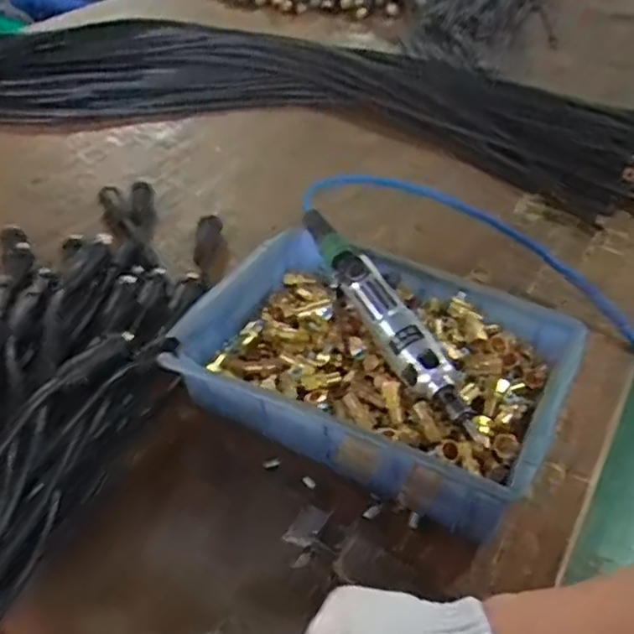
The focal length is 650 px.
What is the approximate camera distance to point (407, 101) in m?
1.022

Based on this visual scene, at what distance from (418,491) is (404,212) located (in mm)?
380

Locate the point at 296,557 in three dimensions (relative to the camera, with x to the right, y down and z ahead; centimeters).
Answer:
(-1.5, 17.0, 46.0)

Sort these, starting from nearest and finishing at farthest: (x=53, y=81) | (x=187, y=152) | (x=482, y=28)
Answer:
(x=187, y=152) < (x=53, y=81) < (x=482, y=28)

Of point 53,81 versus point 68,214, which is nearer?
point 68,214

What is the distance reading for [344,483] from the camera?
0.515 m

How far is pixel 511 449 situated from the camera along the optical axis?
474 millimetres

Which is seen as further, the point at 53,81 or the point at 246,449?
the point at 53,81

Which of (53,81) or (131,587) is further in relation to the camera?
(53,81)

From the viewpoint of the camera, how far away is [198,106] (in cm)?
101.5

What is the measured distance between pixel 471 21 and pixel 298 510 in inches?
41.65

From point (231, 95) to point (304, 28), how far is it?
0.519m

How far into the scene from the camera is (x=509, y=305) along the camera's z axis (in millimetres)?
573

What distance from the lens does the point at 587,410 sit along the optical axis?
2.003 ft

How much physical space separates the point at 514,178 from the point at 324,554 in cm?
62.1

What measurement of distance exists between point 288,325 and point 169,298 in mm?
146

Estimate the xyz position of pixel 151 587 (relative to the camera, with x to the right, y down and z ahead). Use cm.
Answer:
(-11.5, 18.9, 45.2)

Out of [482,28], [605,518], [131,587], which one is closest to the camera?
[131,587]

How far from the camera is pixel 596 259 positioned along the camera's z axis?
0.800 m

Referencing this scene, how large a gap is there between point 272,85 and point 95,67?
0.322 meters

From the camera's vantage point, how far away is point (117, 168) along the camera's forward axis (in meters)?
0.881

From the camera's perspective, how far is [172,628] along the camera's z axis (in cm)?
42.5

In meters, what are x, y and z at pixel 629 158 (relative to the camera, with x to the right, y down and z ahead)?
(0.426, -0.215, 0.884)
